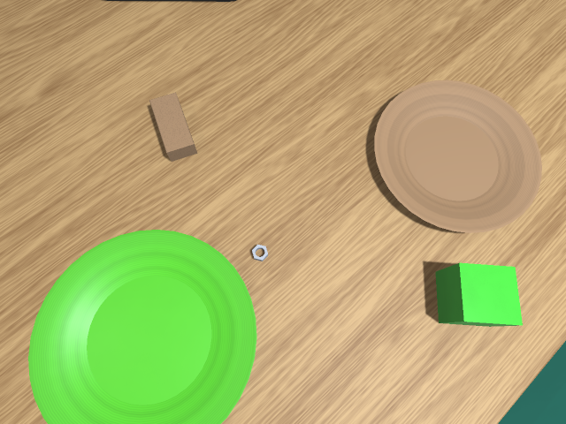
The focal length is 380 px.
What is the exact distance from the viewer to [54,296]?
387 millimetres

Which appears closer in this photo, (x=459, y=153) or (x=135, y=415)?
(x=135, y=415)

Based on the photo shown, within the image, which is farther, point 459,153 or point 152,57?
point 152,57

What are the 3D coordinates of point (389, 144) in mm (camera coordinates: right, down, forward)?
(130, -83, 464)

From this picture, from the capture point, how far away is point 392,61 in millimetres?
518

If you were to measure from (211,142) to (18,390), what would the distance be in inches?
12.99

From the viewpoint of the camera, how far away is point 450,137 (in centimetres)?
48.0

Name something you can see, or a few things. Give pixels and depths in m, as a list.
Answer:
- box [172, 126]: 0.445 m
- block [478, 295]: 0.368 m
- plate [143, 335]: 0.394 m

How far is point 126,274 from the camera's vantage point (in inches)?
16.10

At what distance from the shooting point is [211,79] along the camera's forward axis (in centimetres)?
49.7

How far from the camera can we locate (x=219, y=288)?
40.3 centimetres

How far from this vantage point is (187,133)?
443 mm

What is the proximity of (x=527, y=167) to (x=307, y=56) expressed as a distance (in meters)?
0.31

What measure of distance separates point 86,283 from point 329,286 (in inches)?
10.22

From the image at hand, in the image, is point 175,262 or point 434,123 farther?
point 434,123

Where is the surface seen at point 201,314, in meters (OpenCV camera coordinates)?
(-0.087, 0.108, 0.402)

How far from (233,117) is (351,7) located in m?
0.24

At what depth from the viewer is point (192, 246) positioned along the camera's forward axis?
410 mm
